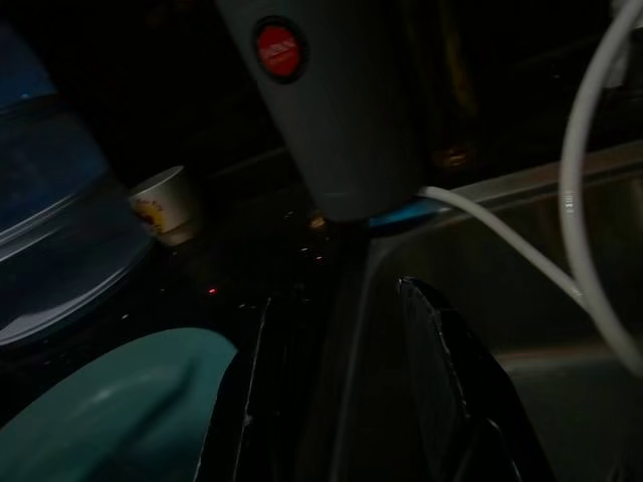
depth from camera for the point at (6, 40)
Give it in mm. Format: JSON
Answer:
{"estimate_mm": 449}
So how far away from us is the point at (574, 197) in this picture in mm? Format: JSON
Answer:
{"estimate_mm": 230}
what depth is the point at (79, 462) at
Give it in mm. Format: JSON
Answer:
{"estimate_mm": 247}
